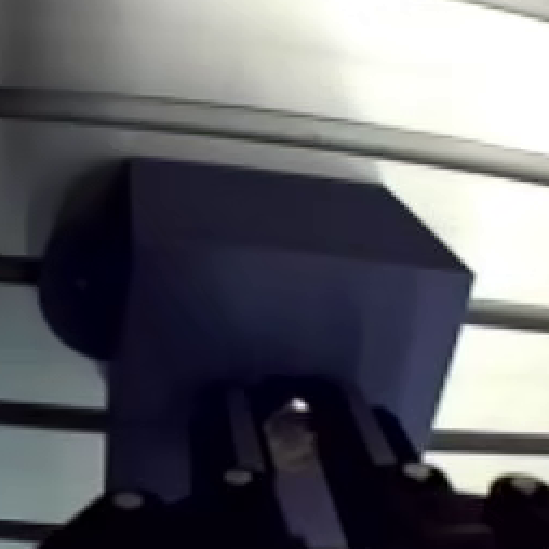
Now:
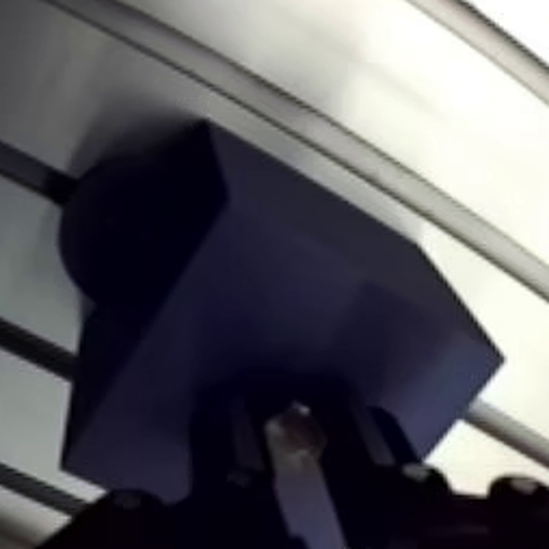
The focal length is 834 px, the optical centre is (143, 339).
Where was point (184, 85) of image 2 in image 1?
[95, 134]
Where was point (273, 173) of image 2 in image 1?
[200, 187]
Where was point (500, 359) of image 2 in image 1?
[471, 276]
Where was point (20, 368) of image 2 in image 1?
[64, 439]
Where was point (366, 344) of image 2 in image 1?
[326, 323]
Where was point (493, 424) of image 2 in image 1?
[539, 317]
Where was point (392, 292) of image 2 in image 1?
[328, 266]
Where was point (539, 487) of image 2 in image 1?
on the gripper
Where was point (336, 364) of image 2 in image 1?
[306, 351]
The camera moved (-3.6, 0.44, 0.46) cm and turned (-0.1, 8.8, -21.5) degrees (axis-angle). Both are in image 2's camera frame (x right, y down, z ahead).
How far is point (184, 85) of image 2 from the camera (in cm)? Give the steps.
In image 1: (95, 134)
Lens distortion: too large to triangulate
Depth: about 21.7 cm
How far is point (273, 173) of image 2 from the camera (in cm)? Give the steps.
In image 1: (200, 187)
Lens distortion: small
Corrected for the turn = (200, 187) rotated by (0.1, -8.8, 21.5) degrees = (127, 194)
Disparity in x = 127 - 273 = -146 px
Pixels from centre = 127 - 143 = -16 px
Depth = (focal length * move right - pixels from centre * move ahead) / disparity = (834 * (-3.6) - (-16) * 0.46) / (-146) = (-3002.4 - (-7.36)) / (-146) = -2995.04 / (-146) = 20.5 cm
